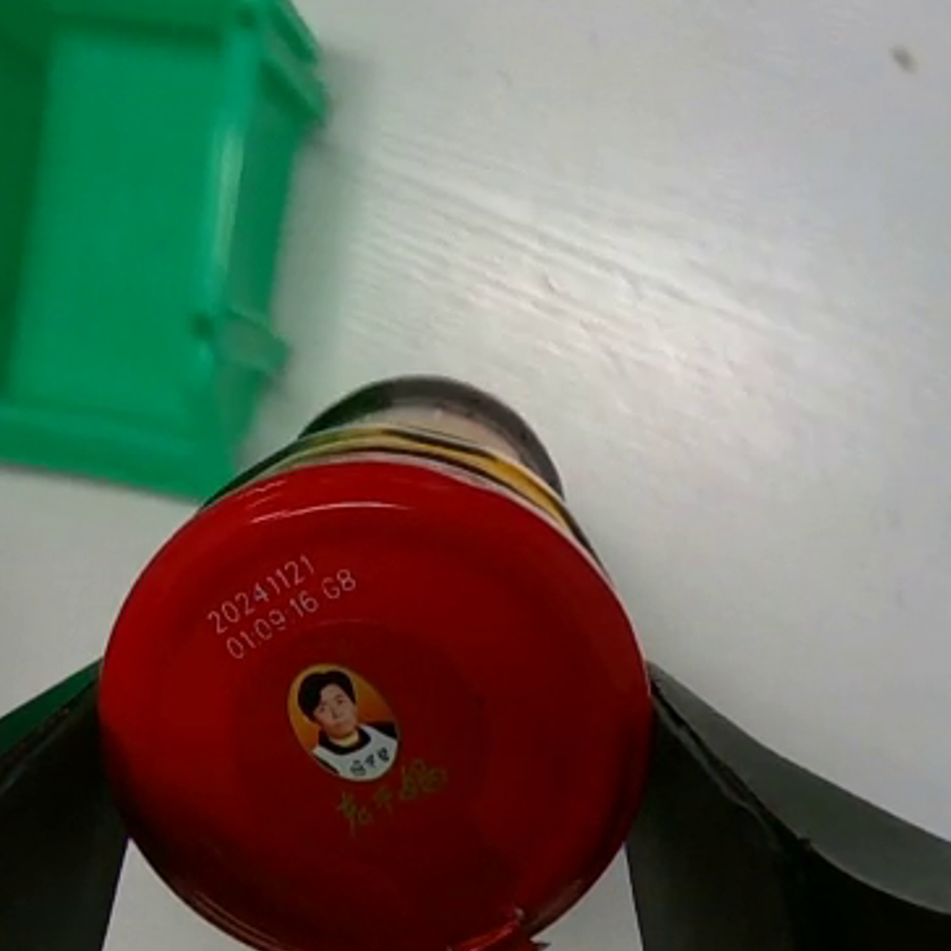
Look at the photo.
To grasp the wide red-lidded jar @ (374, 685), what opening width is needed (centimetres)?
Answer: Approximately 6.4 cm.
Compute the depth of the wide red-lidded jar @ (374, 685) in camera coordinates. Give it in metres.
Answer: Somewhere near 0.113 m.
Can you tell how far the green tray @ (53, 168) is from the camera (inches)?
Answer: Estimated at 15.2 in.
